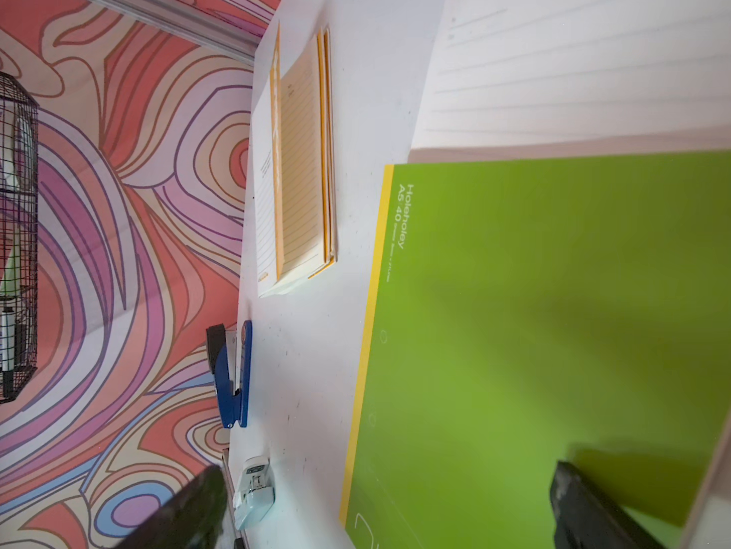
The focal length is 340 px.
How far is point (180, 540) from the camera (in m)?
0.074
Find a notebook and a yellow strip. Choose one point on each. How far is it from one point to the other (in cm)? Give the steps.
Notebook: pixel (292, 144), depth ≈ 33.3 cm
Yellow strip: pixel (389, 169), depth ≈ 20.1 cm
Gap across the image ≈ 11.9 cm
Depth gap = 33.3 - 20.1 = 13.2 cm
Straight-line distance = √(gap across the image² + depth gap²) = √(11.9² + 13.2²) = 17.8 cm
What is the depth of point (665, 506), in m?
0.087
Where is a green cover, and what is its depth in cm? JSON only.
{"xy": [579, 284], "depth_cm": 10.5}
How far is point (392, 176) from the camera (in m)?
0.197
